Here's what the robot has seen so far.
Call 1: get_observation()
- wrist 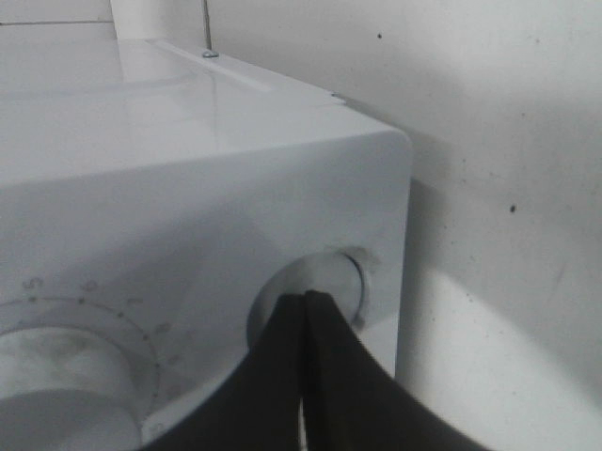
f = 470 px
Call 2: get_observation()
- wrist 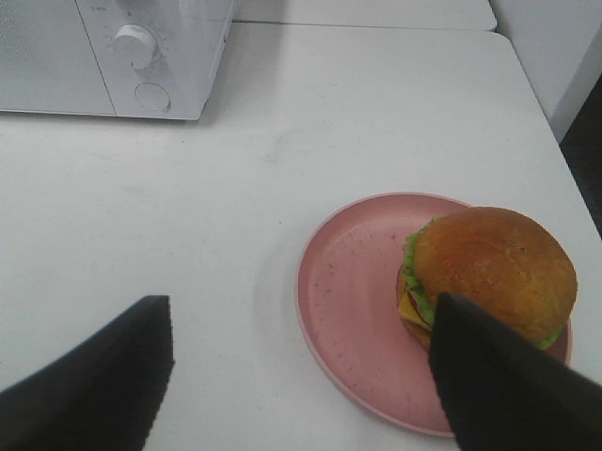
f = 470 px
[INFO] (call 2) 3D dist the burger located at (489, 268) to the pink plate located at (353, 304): 12.4 cm
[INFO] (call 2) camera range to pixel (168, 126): 53.7 cm
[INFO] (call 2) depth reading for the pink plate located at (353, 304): 38.7 cm
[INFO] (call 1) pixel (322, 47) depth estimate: 19.0 cm
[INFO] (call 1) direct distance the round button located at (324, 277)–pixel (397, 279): 2.5 cm
